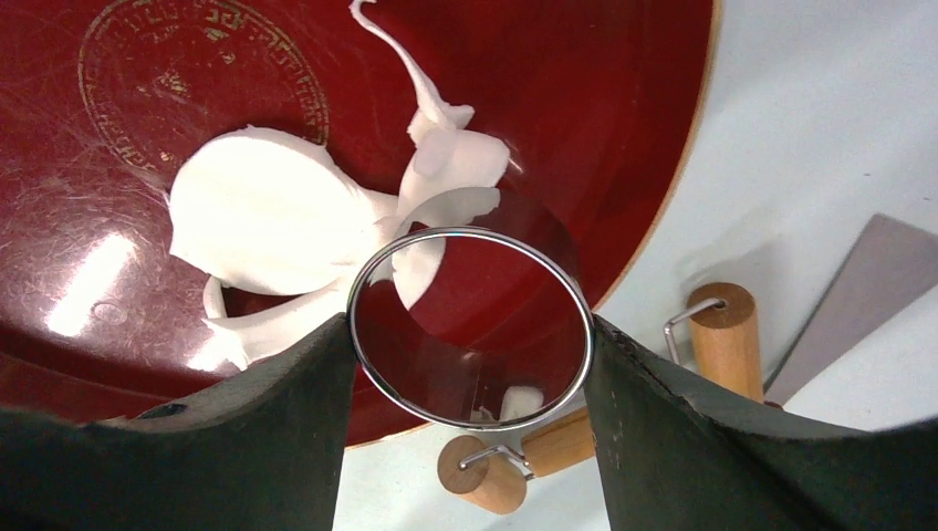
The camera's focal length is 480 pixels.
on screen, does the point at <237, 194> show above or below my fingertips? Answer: Above.
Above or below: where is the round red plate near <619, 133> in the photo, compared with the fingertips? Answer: Above.
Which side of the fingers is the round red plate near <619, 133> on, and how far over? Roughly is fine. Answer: Right by 5 cm.
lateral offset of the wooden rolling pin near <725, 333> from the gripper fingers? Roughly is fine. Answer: Right by 11 cm.
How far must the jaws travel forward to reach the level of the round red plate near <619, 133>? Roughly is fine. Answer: Approximately 7 cm.
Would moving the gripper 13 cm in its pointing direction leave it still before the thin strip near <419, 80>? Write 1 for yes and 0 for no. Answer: 0
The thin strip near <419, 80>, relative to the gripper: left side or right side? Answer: Left.
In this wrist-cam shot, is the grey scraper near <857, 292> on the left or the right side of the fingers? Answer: Right.
